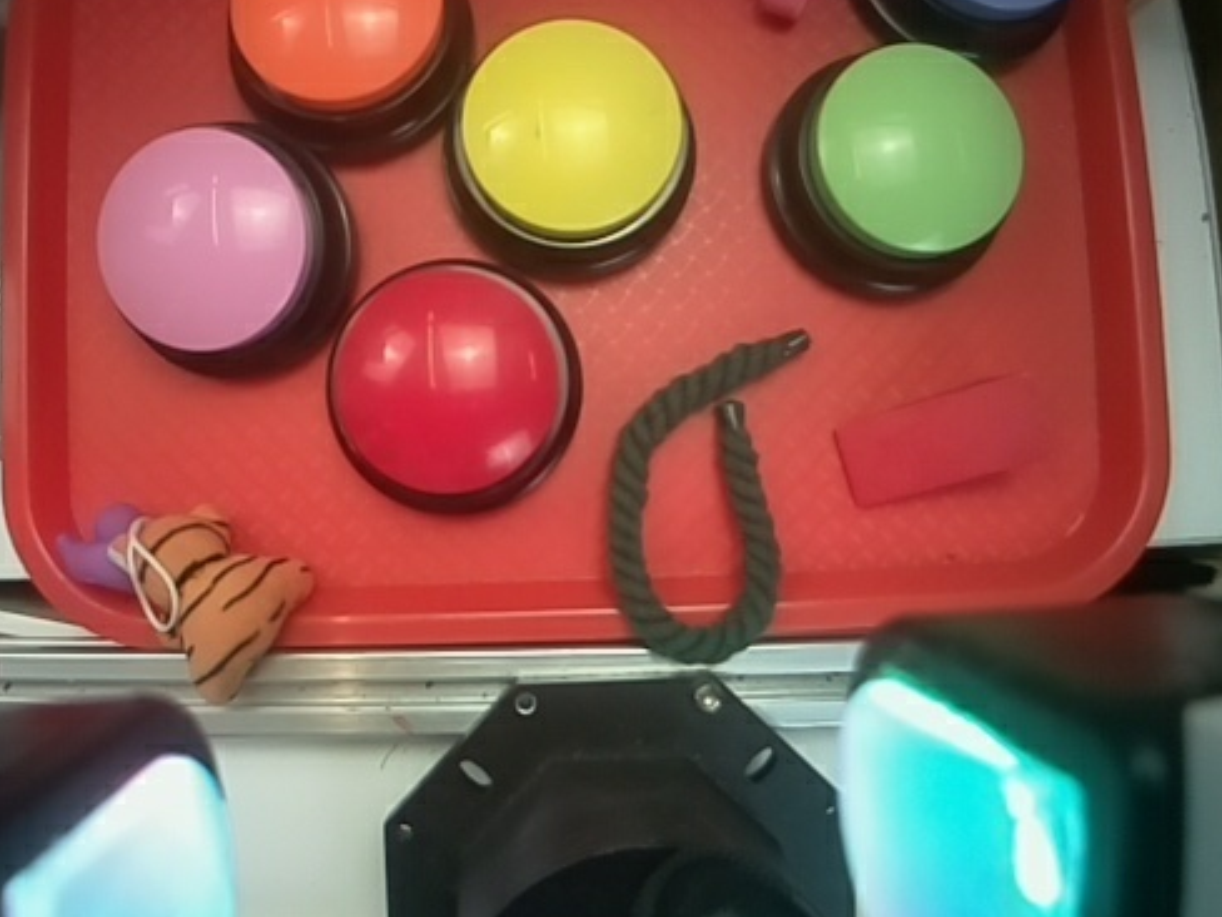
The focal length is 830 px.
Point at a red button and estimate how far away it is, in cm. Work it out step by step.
Location: (451, 377)
Opposite edges: (329, 388), (574, 388)
Size in the image = 574 - 329 = 245 px
Physical size ≈ 8.1 cm
Depth = focal length · physical size / size in the image = 830 · 8.1 / 245 = 27.4 cm
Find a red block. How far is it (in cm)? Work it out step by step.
Location: (937, 442)
Opposite edges: (842, 468), (1043, 415)
Size in the image = √((1043 - 842)² + (468 - 415)²) = 208 px
Physical size ≈ 7.0 cm
Depth = focal length · physical size / size in the image = 830 · 7.0 / 208 = 27.9 cm
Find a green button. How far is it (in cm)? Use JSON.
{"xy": [910, 156], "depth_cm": 26.2}
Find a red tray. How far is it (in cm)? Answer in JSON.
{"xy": [61, 519], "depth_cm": 29.1}
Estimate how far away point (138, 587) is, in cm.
25.9
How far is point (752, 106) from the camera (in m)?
0.30
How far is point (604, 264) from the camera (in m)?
0.29
